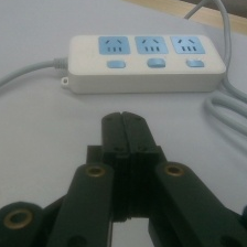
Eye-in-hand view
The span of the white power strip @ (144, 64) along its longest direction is 6.5 inches.
